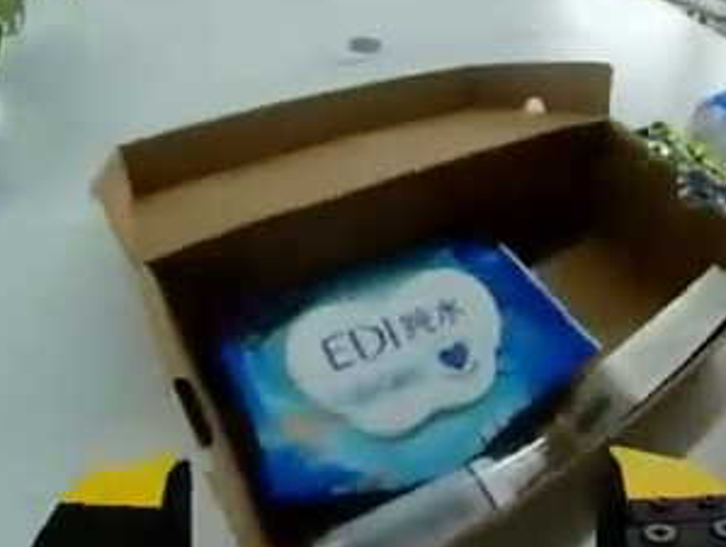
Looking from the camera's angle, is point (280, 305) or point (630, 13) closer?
point (280, 305)

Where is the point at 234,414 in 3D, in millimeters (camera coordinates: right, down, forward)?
(-57, 63, 218)

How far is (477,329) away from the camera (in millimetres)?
257

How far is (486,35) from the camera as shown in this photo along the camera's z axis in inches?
22.59

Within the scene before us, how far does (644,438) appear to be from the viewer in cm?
24.6

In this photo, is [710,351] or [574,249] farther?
[574,249]

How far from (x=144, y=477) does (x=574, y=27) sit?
0.739 meters

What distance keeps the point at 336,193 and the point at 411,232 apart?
0.184 feet

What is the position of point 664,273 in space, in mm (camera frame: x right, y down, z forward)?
(196, 3, 294)

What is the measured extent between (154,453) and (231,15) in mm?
561

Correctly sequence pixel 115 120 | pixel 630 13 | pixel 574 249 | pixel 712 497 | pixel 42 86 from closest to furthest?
pixel 712 497
pixel 574 249
pixel 115 120
pixel 42 86
pixel 630 13

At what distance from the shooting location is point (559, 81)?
334 millimetres

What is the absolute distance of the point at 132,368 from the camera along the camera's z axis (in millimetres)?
271

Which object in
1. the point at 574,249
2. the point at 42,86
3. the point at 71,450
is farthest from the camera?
the point at 42,86

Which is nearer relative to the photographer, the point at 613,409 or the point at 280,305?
the point at 613,409

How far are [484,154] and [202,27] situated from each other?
0.477m

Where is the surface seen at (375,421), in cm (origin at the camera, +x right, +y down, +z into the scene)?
(0.5, 6.7, 22.5)

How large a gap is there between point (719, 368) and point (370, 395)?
23.2 centimetres

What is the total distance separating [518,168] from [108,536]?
0.272 m

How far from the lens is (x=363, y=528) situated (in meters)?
0.194

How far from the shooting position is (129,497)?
0.290 ft

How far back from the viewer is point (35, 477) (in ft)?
0.725

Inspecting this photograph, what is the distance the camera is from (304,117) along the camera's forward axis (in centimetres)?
36.9
